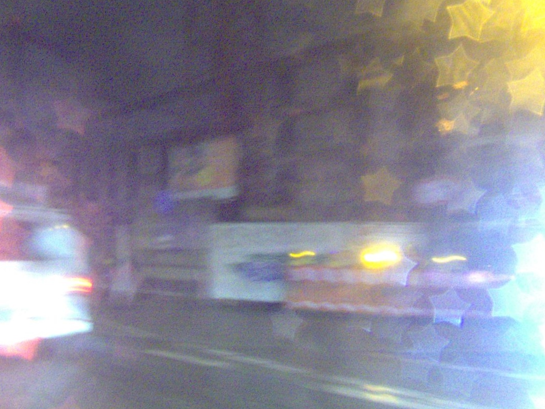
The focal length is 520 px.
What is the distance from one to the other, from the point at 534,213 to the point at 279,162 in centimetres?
1199

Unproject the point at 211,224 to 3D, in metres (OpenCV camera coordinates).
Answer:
(-1.49, 0.47, 12.41)

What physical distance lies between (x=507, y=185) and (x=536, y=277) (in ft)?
7.11

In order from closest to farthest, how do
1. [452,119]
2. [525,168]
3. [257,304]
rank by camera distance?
[525,168] < [257,304] < [452,119]

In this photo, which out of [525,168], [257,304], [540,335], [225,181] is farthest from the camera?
[225,181]

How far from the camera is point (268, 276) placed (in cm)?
1184

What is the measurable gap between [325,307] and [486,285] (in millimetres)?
3175

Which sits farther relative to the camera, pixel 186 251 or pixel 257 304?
pixel 186 251

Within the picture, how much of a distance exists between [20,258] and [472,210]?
9675mm

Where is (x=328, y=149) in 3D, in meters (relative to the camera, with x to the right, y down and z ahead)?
(2.29, -2.21, 21.71)

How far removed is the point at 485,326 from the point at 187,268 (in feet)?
28.8

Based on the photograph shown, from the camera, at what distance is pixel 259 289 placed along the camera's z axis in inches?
467

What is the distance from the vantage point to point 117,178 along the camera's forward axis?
30.2m

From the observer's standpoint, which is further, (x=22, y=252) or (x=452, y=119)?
(x=452, y=119)

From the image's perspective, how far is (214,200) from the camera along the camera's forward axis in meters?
15.2

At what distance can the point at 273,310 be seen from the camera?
1153 cm

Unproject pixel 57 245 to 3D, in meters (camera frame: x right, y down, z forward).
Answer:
(-3.15, 0.57, 7.27)

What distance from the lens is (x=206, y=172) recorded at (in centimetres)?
1760

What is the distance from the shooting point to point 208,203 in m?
15.2

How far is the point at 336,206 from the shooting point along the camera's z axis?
794 inches

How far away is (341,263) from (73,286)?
6222 millimetres

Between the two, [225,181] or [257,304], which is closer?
[257,304]

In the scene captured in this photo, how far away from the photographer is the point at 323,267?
11108 millimetres
